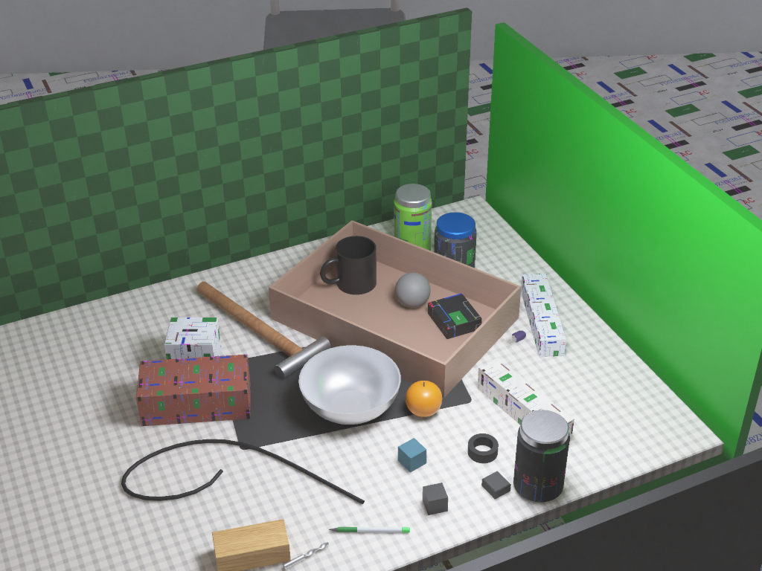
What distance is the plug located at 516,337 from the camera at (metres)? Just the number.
2.06
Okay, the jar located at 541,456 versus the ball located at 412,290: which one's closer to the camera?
jar
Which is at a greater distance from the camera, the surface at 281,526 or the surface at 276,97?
surface at 276,97
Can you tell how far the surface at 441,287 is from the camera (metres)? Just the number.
2.19
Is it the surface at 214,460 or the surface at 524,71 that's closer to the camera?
surface at 214,460
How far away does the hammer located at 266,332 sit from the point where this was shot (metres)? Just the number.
2.06
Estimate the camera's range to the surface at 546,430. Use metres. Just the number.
1.70
